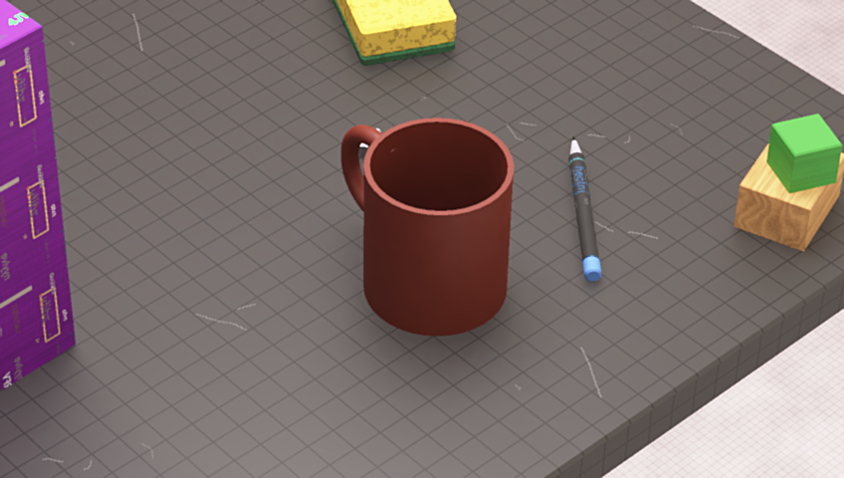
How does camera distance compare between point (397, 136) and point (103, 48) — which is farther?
point (103, 48)

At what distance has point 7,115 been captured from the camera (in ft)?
3.762

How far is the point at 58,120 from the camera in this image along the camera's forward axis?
1405mm

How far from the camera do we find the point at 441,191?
1.311m

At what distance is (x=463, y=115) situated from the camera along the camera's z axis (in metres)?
1.416

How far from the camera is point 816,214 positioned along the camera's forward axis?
1.332 meters

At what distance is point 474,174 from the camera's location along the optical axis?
1295 mm

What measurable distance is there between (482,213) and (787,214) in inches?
7.41

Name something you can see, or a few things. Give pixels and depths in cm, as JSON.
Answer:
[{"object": "pen", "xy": [584, 213], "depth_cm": 134.0}, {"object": "mug", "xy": [427, 248], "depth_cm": 124.0}]

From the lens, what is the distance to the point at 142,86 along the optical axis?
1430 millimetres

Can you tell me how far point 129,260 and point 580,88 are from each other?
0.291 meters

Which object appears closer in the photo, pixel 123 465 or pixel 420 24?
pixel 123 465

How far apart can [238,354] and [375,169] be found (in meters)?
0.118

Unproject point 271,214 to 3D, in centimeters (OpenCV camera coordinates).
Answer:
(-8.2, -1.3, 134.9)

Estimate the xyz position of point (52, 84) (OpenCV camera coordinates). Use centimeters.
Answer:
(-21.3, -8.9, 143.0)

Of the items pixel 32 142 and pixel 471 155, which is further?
pixel 471 155

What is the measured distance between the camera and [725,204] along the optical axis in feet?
4.468

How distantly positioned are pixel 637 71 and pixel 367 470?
353 mm
